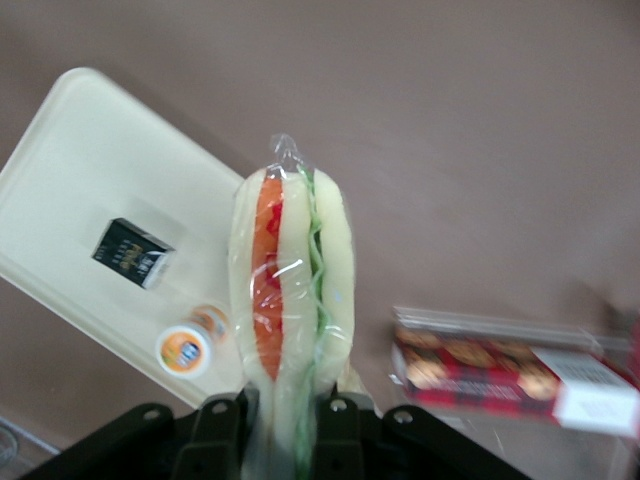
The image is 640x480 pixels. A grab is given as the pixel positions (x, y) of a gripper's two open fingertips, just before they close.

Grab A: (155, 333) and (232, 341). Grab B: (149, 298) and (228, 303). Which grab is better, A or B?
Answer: A

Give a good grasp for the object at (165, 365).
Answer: [[166, 316], [221, 364]]

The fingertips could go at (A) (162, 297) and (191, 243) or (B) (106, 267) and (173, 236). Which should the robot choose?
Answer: B

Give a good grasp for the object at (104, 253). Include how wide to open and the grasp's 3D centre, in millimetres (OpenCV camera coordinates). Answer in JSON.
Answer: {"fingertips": [[108, 274], [143, 213]], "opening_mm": 86, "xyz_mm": [-234, 4, 451]}

